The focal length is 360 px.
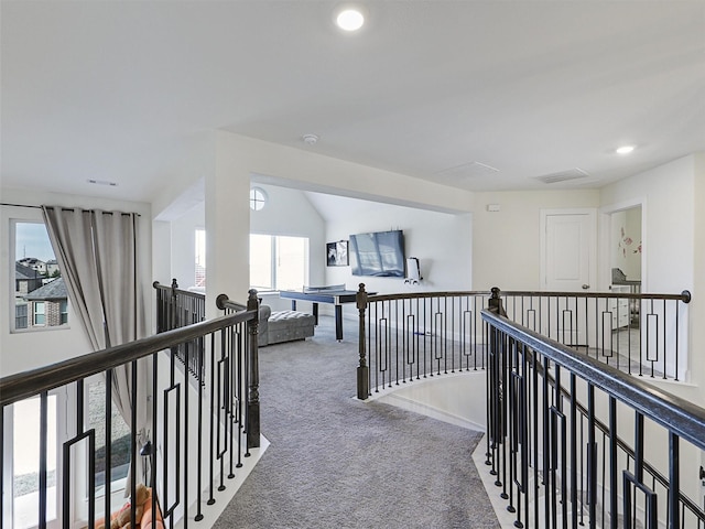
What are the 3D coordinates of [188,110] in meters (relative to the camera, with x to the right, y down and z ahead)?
(-1.15, -1.08, 2.55)

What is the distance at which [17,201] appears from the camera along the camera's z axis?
478 centimetres

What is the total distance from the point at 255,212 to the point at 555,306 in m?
5.53

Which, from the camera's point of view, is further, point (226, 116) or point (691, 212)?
point (691, 212)

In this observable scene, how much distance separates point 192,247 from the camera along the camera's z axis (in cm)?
650

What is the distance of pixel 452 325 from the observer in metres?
5.36

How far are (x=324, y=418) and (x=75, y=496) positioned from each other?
14.6ft

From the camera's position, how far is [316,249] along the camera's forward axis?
27.4 ft

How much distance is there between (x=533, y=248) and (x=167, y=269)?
5.59 metres

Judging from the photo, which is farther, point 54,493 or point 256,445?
point 54,493

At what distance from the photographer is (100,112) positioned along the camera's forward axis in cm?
258

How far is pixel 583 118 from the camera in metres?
2.73

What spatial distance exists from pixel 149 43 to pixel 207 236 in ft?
4.89

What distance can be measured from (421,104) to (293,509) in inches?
98.2

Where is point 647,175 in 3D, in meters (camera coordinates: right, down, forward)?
(3.37, -1.02, 4.18)

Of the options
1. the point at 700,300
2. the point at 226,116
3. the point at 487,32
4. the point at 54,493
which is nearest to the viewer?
the point at 487,32

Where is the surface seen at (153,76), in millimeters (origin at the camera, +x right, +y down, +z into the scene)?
(-1148, -1084, 2105)

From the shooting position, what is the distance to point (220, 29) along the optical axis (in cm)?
171

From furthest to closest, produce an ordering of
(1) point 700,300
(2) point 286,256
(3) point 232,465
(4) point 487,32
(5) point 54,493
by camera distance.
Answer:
(2) point 286,256 → (5) point 54,493 → (1) point 700,300 → (3) point 232,465 → (4) point 487,32

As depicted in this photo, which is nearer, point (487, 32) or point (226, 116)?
point (487, 32)

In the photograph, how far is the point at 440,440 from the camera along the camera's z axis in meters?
2.41

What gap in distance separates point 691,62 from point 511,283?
3.63 metres

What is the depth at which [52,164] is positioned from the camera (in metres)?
3.78
